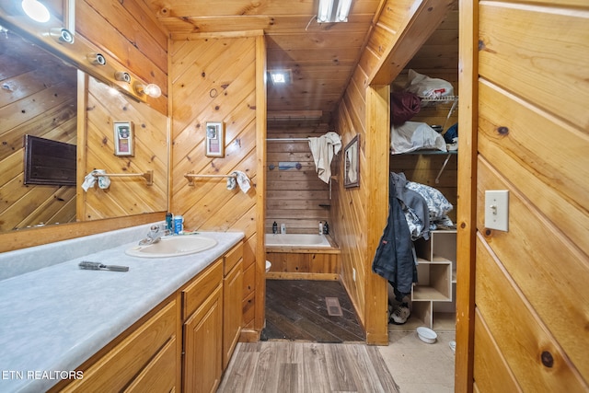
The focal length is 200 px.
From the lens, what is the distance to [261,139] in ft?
5.43

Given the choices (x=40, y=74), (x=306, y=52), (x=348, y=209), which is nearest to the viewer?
(x=40, y=74)

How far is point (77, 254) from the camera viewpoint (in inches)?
38.4

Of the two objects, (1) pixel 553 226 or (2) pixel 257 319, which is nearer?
(1) pixel 553 226

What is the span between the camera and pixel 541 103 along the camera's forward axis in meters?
0.47

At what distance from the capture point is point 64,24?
39.9 inches

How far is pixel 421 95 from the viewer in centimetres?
192

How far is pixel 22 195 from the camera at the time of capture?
2.72 feet

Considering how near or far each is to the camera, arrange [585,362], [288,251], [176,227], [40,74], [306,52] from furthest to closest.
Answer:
[288,251]
[306,52]
[176,227]
[40,74]
[585,362]

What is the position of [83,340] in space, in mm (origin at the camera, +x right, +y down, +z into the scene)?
(-450, 308, 427)

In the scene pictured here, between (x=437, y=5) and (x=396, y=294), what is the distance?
6.72 ft

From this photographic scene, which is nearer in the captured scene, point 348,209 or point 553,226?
point 553,226

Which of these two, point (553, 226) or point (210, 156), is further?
point (210, 156)

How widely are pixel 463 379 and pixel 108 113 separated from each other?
6.91ft

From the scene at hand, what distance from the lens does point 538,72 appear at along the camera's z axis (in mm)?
473

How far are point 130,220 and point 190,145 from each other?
73cm

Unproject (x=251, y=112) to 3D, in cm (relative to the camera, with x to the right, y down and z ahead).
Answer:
(-36, -71, 169)

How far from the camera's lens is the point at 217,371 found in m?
1.17

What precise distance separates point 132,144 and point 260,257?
1.25 m

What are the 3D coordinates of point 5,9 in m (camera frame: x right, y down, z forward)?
(-1.12, -0.73, 0.78)

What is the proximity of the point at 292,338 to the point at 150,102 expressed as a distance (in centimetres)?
218

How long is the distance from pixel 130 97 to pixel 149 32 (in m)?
0.60

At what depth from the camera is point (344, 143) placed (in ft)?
8.50
